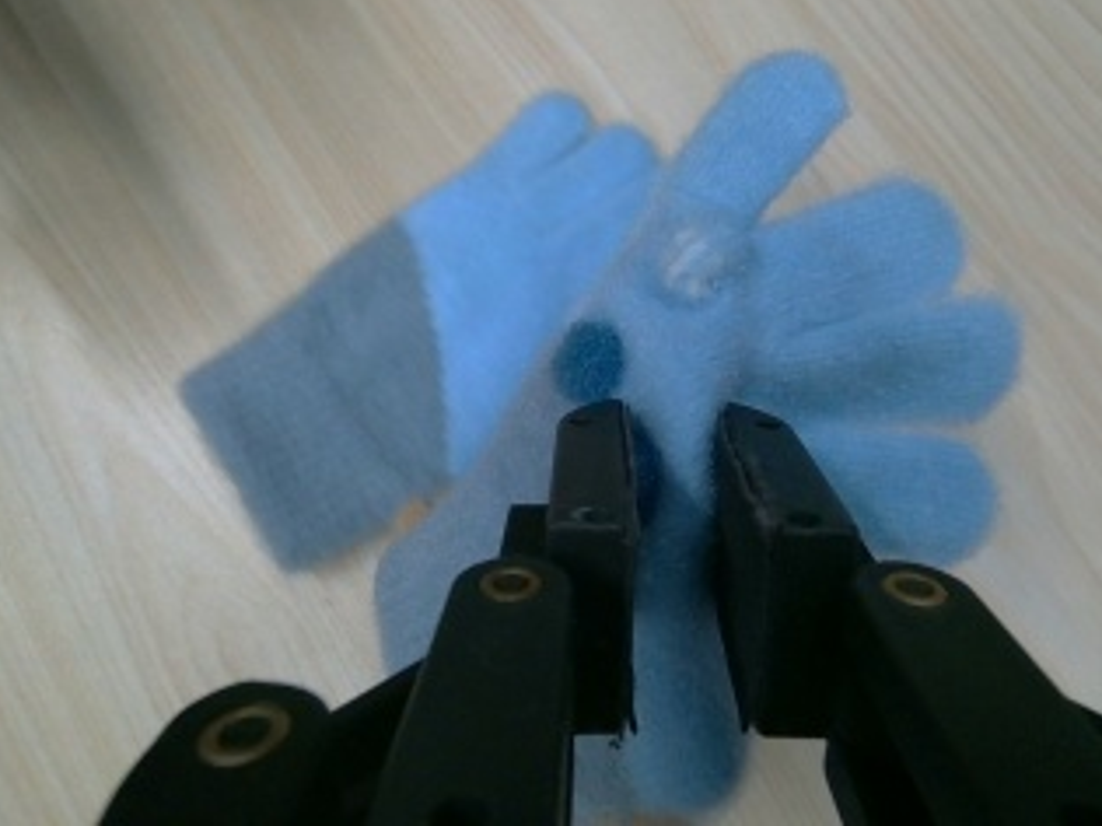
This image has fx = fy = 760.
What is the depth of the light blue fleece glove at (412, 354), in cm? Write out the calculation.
Actual span ≈ 12.9 cm
Edge pixels: (240, 492), (656, 160)
Span in pixels = √((656 - 240)² + (492 - 160)²) = 532 px
Depth = focal length · actual span / span in pixels = 760 · 12.9 / 532 = 18.4 cm
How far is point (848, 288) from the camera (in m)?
0.093
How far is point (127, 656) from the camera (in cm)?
17.9
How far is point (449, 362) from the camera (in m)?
0.179
